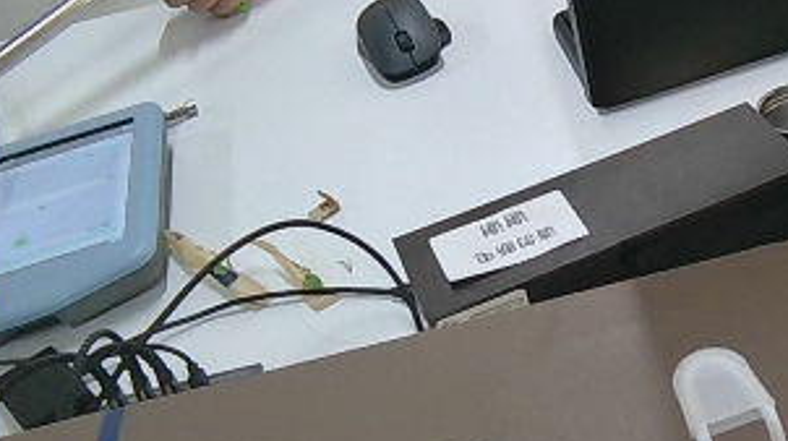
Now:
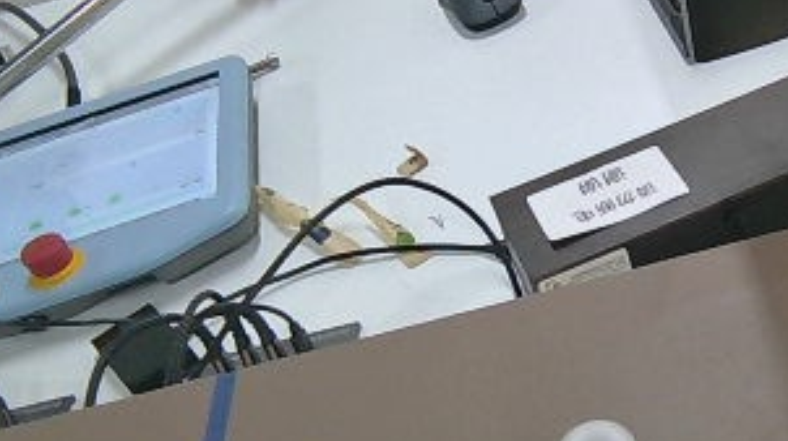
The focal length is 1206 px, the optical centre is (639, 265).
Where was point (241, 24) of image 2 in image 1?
[161, 73]
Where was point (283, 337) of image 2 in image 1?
[181, 378]
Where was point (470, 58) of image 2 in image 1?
[387, 107]
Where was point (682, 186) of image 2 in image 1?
[581, 228]
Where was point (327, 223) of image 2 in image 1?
[230, 265]
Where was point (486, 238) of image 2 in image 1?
[392, 282]
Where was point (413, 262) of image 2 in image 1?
[320, 305]
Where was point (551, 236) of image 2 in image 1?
[451, 276]
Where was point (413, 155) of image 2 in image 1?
[325, 200]
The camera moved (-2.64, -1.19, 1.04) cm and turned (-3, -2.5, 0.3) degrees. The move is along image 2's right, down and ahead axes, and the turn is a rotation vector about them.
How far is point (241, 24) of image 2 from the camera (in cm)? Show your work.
Match in image 1: (161, 73)
Lens distortion: small
With the camera's turn undone = (161, 73) rotated by (3, 2.5, -0.3) degrees = (215, 14)
Shift in x = 215 - 241 = -26 px
Pixels from centre = 215 - 639 = -424 px
Depth = (focal length · move right - pixels from centre · move ahead) / shift = (1206 · (-2.64) - (-424) · 1.04) / (-26) = (-3183.84 - (-440.96)) / (-26) = -2742.88 / (-26) = 105.5 cm
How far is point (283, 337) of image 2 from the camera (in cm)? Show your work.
Match in image 1: (181, 378)
Lens distortion: small
With the camera's turn undone = (181, 378) rotated by (3, 2.5, -0.3) degrees = (242, 316)
Shift in x = 242 - 283 = -41 px
Pixels from centre = 242 - 639 = -397 px
Depth = (focal length · move right - pixels from centre · move ahead) / shift = (1206 · (-2.64) - (-397) · 1.04) / (-41) = (-3183.84 - (-412.88)) / (-41) = -2770.96 / (-41) = 67.6 cm
